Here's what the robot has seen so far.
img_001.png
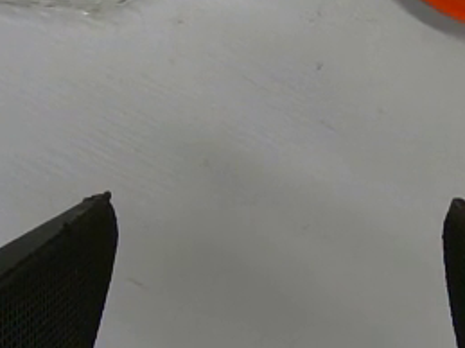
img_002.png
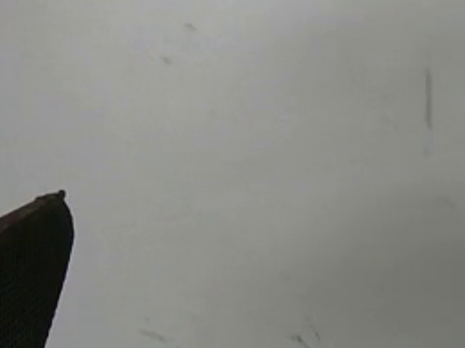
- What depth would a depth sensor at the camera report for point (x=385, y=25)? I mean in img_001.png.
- 36.2 cm
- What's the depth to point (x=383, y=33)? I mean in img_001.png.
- 36.4 cm
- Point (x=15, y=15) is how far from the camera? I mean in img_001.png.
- 37.6 cm
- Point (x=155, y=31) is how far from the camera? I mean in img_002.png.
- 38.5 cm
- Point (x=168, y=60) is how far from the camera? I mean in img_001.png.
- 37.6 cm
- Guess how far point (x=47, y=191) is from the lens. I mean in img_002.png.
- 41.6 cm
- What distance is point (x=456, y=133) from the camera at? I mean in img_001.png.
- 37.4 cm
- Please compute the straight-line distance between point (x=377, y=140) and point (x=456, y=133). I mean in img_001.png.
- 4.4 cm
